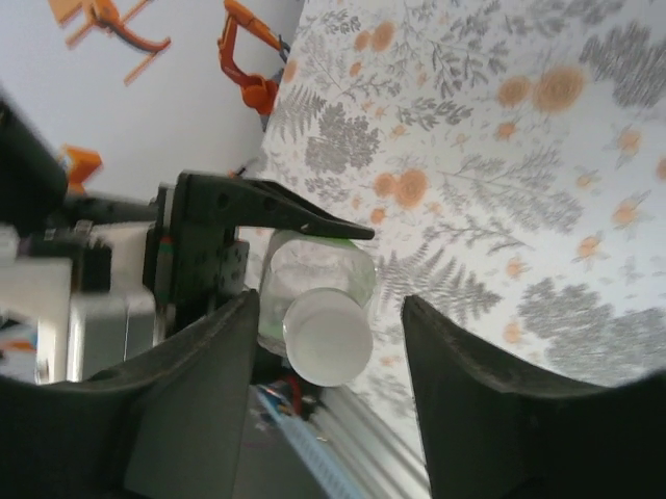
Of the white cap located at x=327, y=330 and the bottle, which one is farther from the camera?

The bottle.

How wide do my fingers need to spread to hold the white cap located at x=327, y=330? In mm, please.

I'd put it at 30 mm.

